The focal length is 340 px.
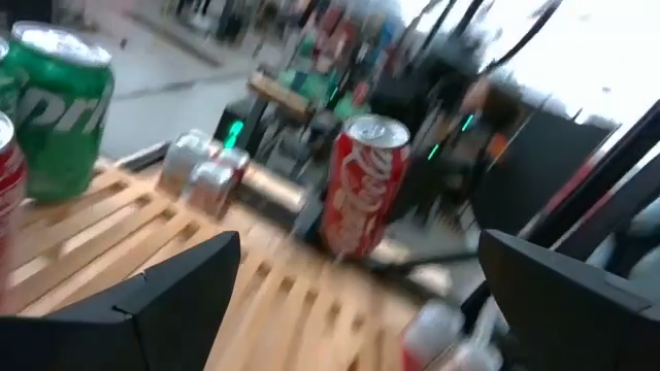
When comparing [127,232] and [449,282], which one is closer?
[127,232]

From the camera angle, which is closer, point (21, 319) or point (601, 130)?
point (21, 319)

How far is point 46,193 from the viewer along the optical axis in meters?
0.256

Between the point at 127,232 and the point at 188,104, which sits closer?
the point at 127,232

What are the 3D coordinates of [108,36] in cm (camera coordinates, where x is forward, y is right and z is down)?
(328.2, -221.8, -150.7)

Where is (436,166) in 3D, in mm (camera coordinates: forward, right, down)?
(329, 103, -21)

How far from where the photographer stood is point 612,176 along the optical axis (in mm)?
575

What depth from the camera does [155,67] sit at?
3.238 m

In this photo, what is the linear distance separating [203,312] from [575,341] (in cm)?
8.5

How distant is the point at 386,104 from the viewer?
1.128 ft

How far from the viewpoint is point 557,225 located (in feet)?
2.067

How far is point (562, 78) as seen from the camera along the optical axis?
3.855m

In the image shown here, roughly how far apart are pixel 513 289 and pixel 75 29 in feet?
13.396

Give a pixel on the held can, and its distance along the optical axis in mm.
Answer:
(362, 186), 248 mm

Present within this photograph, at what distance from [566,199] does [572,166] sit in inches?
125.37

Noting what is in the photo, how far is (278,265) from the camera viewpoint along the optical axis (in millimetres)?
347

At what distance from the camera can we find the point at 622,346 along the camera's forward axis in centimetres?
6.1

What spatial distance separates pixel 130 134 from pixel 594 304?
2.592 metres
